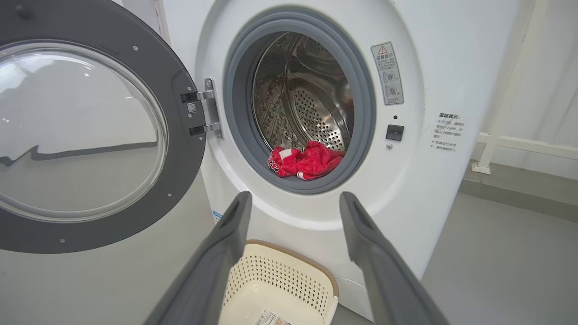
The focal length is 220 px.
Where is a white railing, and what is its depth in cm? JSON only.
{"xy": [490, 138], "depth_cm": 96.2}
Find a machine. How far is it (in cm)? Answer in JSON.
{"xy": [364, 77], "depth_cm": 31.5}
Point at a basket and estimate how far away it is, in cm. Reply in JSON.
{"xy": [282, 291], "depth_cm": 60.2}
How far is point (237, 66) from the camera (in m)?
0.440
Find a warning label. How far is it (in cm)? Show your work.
Location: (384, 55)
Endpoints: (381, 44), (396, 103)
Size in the image = sqrt((396 - 381)^2 + (103 - 44)^2) = 61 px
Physical size ≈ 8.0 cm
Distance from the camera = focal length * physical size / size in the image = 220 * 8.0 / 61 = 28.9 cm
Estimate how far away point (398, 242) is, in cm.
37.5
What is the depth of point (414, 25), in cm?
24.6
